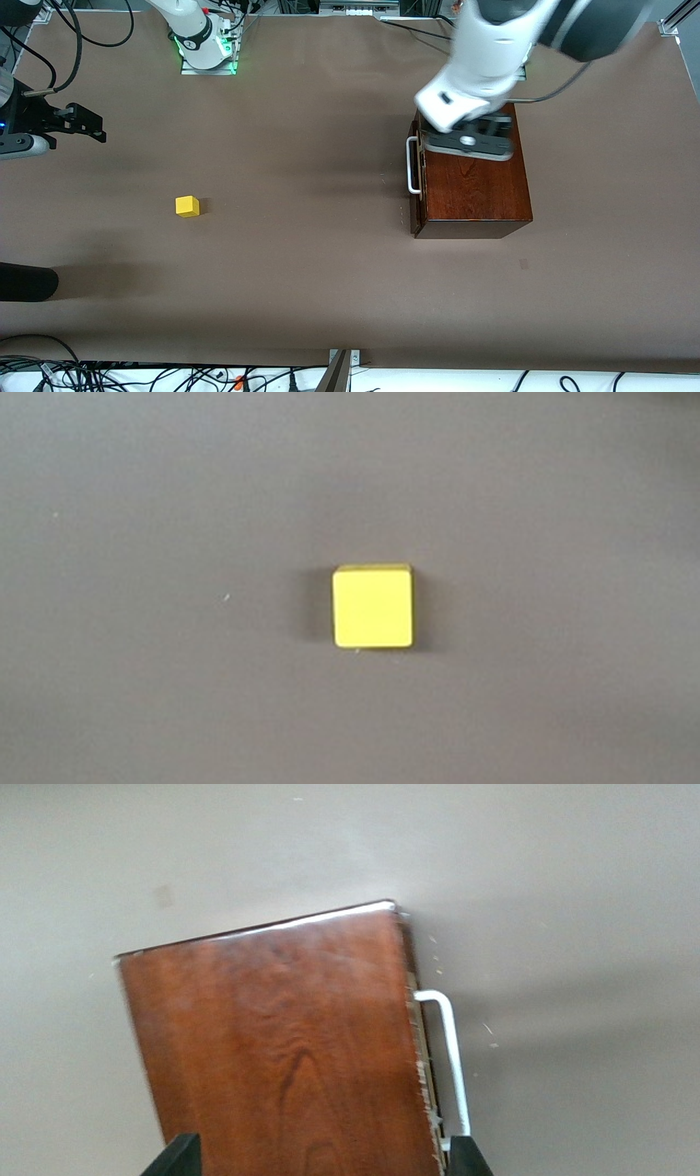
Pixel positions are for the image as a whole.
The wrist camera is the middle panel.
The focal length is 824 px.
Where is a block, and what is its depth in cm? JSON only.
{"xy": [376, 605], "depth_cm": 52.3}
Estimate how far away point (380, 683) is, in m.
0.585
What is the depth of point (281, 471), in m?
0.557
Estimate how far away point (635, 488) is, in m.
0.555
